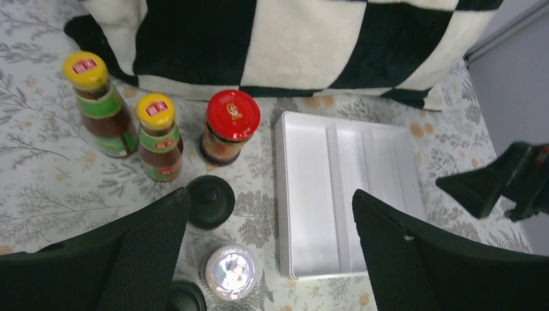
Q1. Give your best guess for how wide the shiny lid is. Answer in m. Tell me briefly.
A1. Maybe 0.059 m.

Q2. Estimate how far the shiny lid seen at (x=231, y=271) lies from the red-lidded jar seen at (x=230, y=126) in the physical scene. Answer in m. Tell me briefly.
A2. Just about 0.167 m.

